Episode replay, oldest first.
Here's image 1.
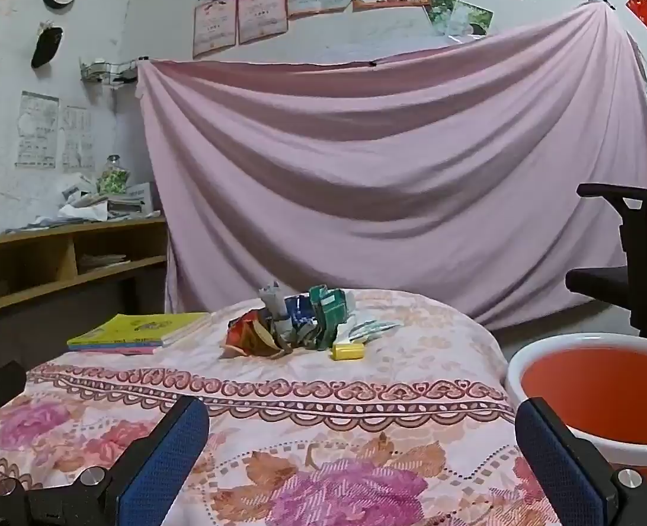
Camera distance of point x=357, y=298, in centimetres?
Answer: 48.8 centimetres
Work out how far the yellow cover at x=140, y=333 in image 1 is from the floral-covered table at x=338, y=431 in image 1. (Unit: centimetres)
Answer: 36.4 centimetres
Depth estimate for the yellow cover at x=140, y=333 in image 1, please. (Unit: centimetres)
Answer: 46.6 centimetres
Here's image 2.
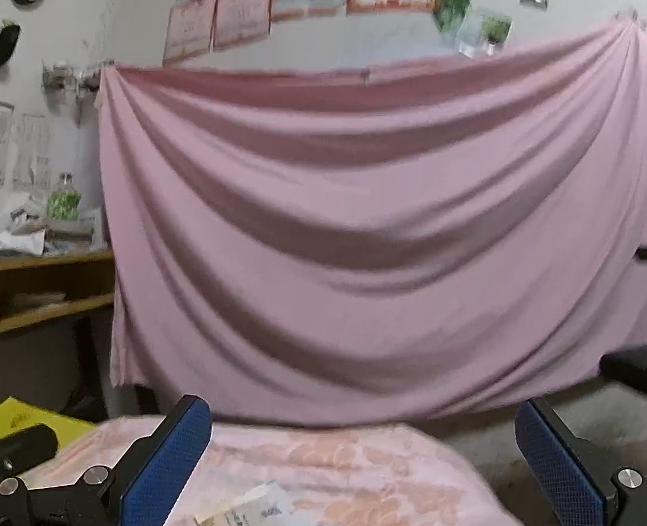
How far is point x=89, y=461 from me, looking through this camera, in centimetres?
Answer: 24.3 centimetres
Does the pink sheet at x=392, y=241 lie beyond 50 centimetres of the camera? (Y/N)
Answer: Y
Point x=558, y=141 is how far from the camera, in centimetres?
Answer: 80.6 centimetres
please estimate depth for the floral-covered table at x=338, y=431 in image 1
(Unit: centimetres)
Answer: 22.4 centimetres
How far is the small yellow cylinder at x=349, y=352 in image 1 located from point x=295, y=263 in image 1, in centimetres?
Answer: 84.6 centimetres
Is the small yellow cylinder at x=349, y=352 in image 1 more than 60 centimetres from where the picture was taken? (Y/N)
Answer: N
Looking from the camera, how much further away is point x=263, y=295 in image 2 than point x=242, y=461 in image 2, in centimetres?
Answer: 68.3 centimetres
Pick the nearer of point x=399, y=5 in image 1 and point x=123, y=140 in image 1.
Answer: point x=399, y=5 in image 1
